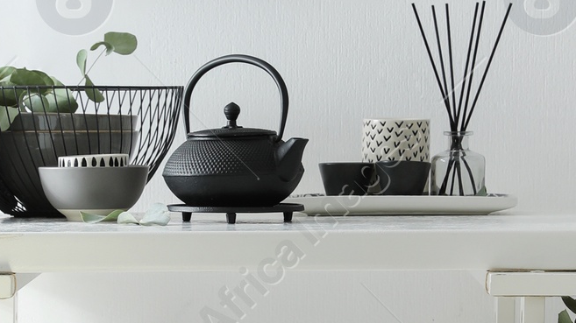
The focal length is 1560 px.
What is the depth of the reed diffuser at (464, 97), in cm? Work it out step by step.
Edges: (449, 4), (460, 196)
Actual size ≈ 24.4 cm
Size in pixels = √((460 - 449)² + (196 - 4)²) = 192 px
Distance from the camera = focal length × actual size / size in pixels = 1560 × 24.4 / 192 = 198.2 cm
